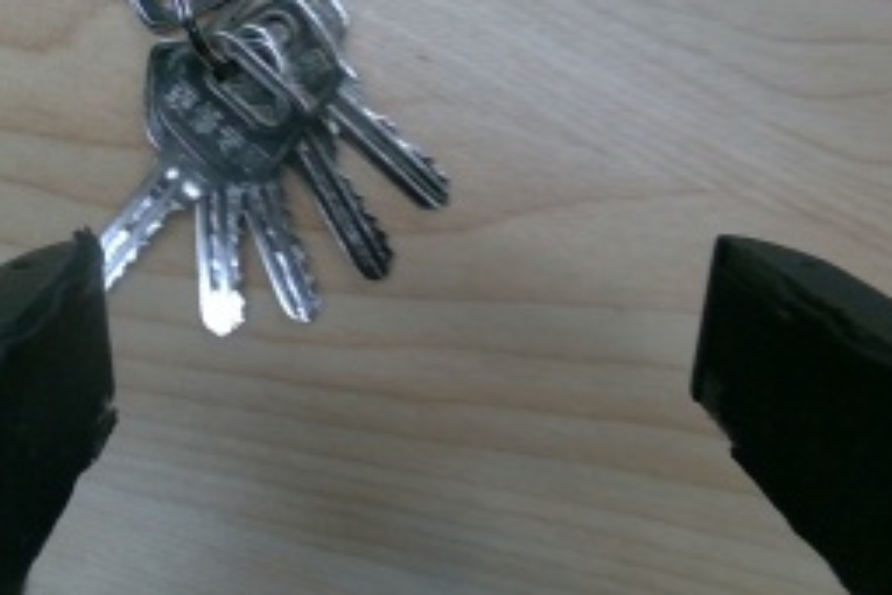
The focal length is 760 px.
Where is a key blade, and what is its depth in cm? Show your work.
Location: (267, 215)
Endpoints: (257, 188), (306, 319)
Size in pixels = sqrt((306 - 257)^2 + (319 - 188)^2) = 140 px
Physical size: about 2.5 cm
Distance from the camera = focal length * physical size / size in pixels = 760 * 2.5 / 140 = 13.6 cm
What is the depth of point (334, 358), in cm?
14.0
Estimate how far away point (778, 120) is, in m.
0.14
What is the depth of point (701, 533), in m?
0.15
